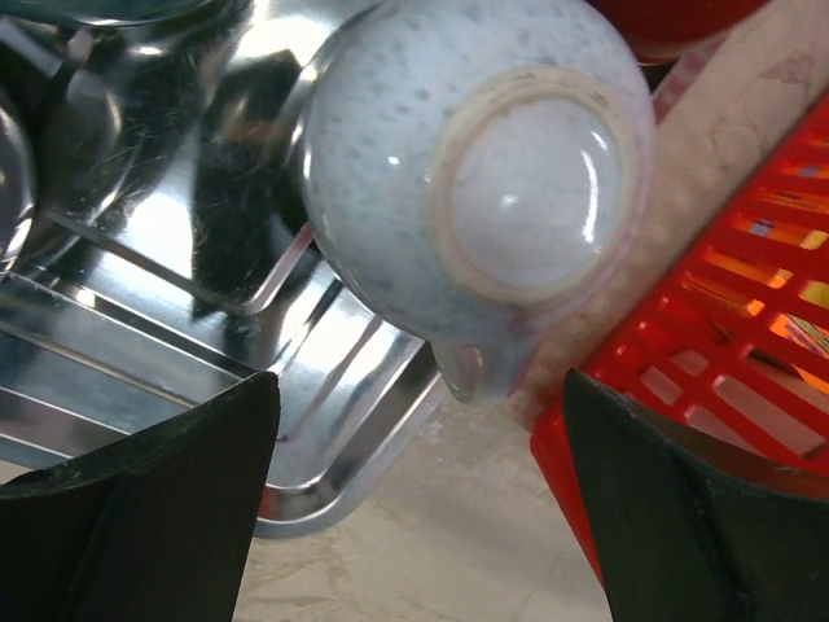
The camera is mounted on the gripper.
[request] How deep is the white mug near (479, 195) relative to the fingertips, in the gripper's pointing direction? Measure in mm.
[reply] 7
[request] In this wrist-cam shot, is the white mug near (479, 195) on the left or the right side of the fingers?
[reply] right
